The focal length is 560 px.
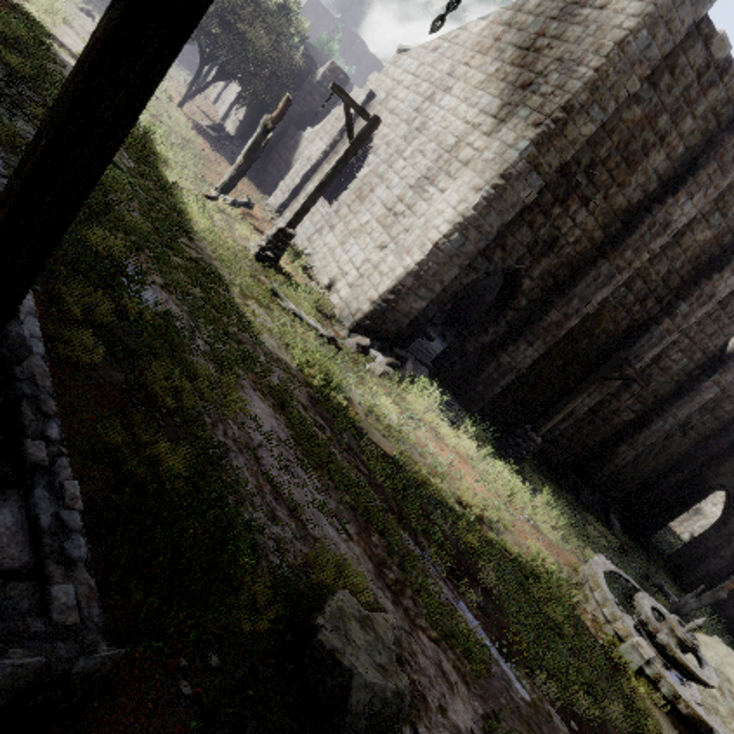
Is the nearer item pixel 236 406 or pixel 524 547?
pixel 236 406

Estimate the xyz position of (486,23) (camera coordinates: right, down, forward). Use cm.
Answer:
(372, -1090, 1779)

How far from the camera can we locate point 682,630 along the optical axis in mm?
12465

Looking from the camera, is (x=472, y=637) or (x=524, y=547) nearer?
(x=472, y=637)

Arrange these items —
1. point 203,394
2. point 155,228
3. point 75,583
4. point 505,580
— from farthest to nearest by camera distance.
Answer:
point 155,228 → point 505,580 → point 203,394 → point 75,583

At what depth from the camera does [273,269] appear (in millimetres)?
14705

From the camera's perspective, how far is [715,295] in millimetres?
19815

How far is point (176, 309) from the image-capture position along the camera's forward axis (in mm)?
8778

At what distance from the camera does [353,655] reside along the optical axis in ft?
18.4

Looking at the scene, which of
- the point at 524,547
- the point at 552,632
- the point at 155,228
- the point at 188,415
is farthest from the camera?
the point at 524,547

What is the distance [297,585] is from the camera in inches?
240

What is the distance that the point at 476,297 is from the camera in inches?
1042

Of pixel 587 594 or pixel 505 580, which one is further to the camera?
pixel 587 594

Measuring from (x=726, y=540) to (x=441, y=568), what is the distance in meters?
24.3

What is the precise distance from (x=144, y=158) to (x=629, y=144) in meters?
13.0

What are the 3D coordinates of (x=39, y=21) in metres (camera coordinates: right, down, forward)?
(-11.48, -12.08, 18.19)

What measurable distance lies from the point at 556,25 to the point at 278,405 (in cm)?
1339

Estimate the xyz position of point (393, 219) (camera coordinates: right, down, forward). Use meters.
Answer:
(0.74, -4.53, 17.08)

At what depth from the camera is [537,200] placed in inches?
610

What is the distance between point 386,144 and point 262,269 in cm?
794

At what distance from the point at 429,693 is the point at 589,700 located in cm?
385

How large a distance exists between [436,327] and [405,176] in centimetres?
942

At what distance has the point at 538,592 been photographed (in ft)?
34.6
